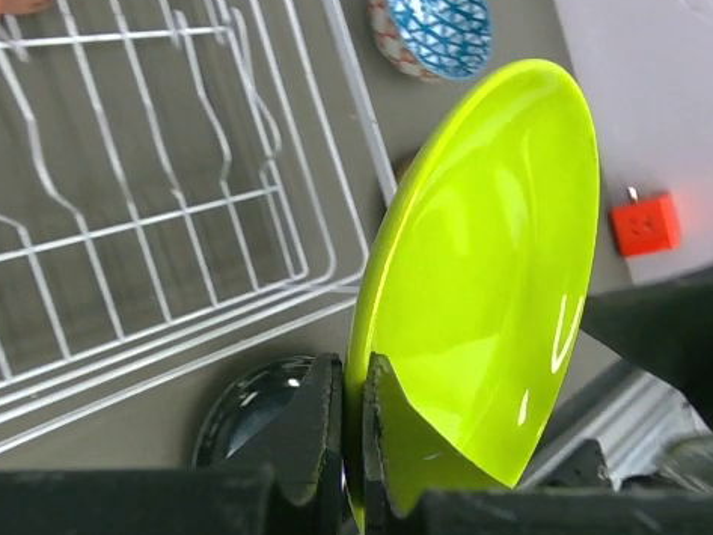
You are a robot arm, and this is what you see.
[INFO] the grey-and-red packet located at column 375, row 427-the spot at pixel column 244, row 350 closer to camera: can't see any grey-and-red packet
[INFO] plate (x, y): column 493, row 276
